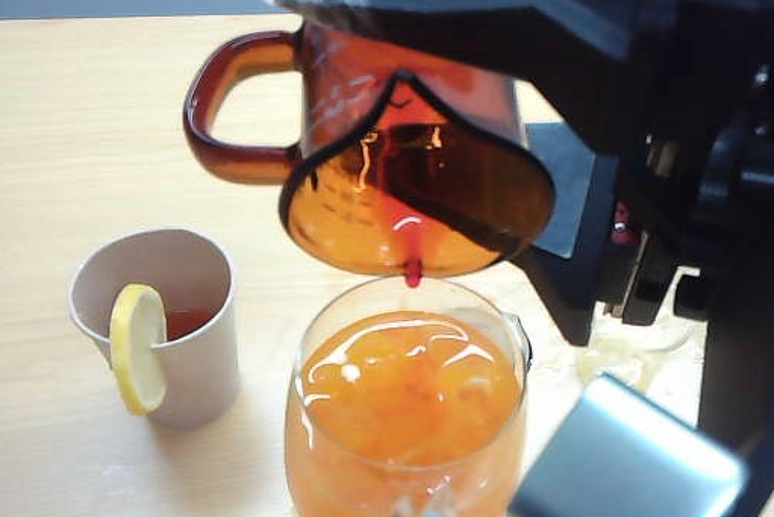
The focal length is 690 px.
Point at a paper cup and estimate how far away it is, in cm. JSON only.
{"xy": [203, 373], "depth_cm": 34.4}
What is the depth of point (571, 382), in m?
0.432
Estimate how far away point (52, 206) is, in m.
0.479
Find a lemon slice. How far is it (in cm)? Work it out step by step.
Location: (135, 346)
Edges: (138, 284), (138, 414)
Size in pixels = 414 - 284 = 130 px
Real size ≈ 5.6 cm
Distance from the camera = focal length · real size / size in pixels = 690 · 5.6 / 130 = 29.7 cm
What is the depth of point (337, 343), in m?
0.209
